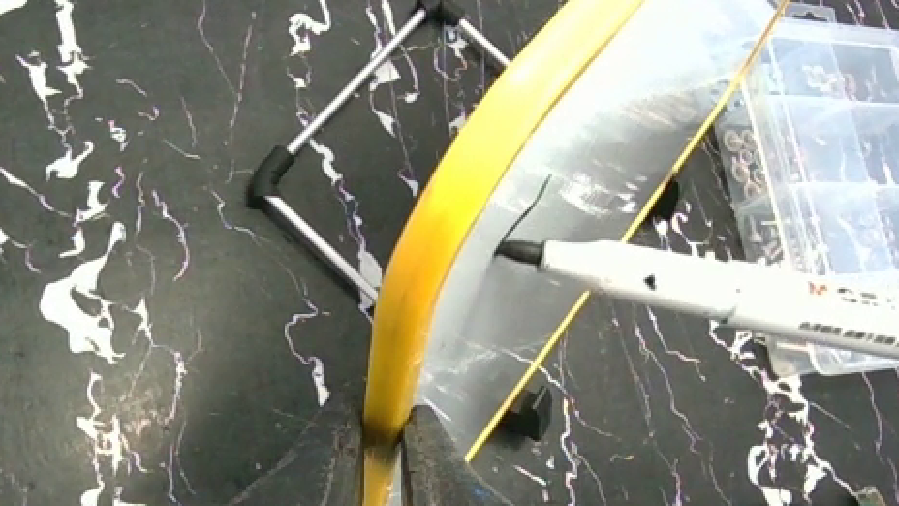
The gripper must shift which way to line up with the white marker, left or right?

Right.

